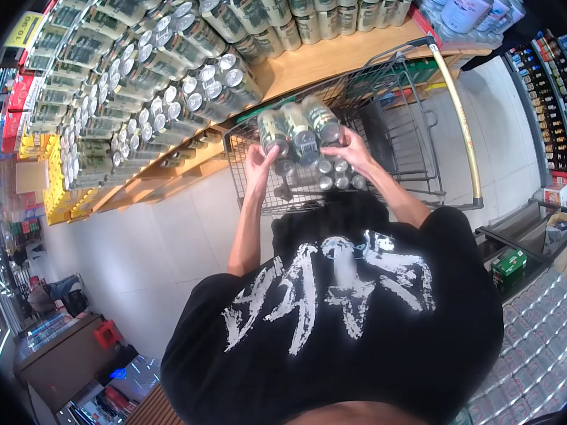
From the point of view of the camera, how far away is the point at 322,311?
0.25m

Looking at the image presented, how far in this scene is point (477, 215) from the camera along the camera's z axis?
111.6cm

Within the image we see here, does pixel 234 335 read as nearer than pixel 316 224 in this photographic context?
Yes

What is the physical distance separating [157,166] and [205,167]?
509mm

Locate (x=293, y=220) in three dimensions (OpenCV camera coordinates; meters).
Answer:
(0.029, 0.024, 0.637)

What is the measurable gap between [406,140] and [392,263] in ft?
1.49

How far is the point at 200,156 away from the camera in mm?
1064

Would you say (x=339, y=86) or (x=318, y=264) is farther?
(x=339, y=86)

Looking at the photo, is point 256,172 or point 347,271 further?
point 256,172

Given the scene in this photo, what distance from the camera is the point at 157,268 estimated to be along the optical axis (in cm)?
175.4

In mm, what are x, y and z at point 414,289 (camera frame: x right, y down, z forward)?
(164, 98, 225)

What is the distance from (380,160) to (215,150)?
798mm

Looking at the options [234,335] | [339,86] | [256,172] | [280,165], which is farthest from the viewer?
[339,86]

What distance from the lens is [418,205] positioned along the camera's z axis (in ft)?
1.29

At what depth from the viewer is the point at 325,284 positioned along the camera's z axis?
0.30 metres

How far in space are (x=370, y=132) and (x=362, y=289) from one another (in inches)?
26.35

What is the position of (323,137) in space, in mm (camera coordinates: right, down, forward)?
(93, -179, 489)

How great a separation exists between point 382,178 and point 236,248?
0.36m

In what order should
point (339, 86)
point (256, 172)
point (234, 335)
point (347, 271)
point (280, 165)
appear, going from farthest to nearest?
point (339, 86) > point (280, 165) > point (256, 172) > point (347, 271) > point (234, 335)

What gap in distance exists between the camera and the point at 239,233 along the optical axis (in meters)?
0.48

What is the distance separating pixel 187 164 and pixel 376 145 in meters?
0.94

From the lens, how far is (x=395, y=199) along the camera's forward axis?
1.400ft

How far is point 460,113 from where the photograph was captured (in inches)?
15.08
